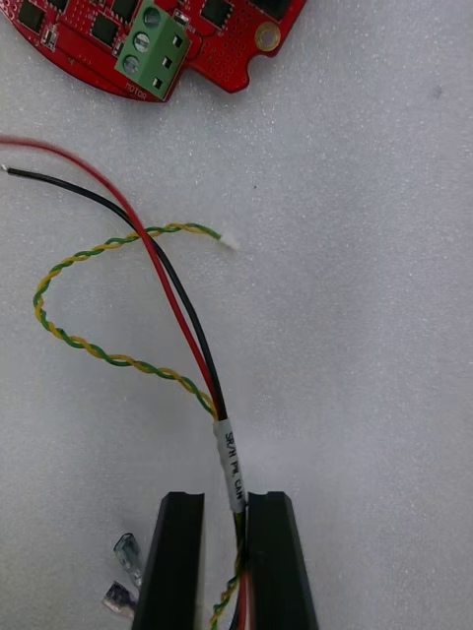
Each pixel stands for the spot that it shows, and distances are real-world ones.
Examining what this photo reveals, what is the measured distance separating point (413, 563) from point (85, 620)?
118mm

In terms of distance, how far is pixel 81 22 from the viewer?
0.095 metres

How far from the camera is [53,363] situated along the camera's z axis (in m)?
0.120

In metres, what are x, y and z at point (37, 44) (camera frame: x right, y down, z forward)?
(-0.049, -0.069, 0.098)

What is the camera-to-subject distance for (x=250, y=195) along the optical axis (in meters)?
0.106

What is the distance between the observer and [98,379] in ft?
0.394

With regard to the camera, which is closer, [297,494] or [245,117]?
[245,117]

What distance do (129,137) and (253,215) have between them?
3.9cm

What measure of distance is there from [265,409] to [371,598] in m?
0.080

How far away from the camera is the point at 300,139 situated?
0.336 ft

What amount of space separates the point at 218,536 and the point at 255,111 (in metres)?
0.132

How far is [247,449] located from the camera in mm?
123

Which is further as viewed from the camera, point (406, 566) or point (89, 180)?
point (406, 566)

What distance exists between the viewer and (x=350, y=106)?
10.0cm

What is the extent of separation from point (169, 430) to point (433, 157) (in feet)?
0.357

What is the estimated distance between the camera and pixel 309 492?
4.92 inches

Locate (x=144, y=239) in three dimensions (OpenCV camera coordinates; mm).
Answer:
(-24, -21, 109)

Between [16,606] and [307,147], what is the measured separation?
7.27 inches

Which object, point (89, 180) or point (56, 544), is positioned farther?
point (56, 544)

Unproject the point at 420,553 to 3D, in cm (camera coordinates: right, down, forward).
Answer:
(6.4, 8.0, 12.8)

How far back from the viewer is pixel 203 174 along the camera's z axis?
0.347 feet
